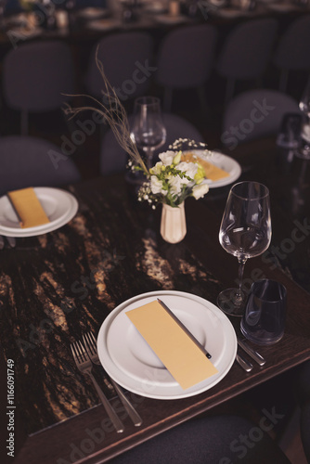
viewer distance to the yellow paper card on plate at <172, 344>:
1.21 m.
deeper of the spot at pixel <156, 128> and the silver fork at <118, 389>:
The spot at pixel <156, 128>.
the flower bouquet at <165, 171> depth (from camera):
1.35 m.
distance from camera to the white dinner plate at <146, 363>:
1.18 m.
